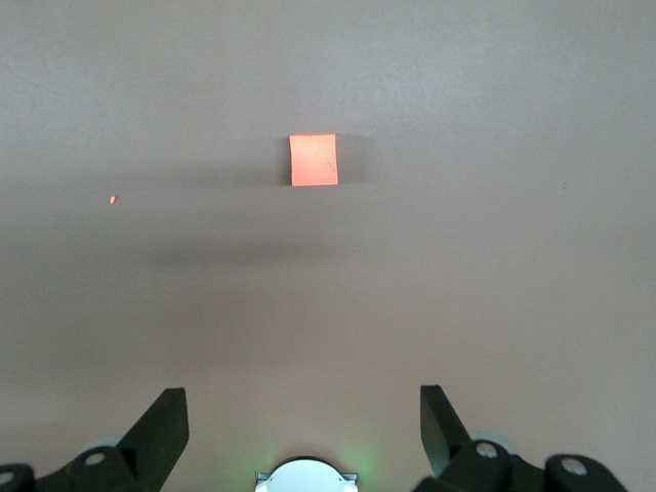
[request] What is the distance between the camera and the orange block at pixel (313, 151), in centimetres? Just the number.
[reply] 50.5
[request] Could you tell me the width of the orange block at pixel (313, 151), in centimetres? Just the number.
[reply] 5.6
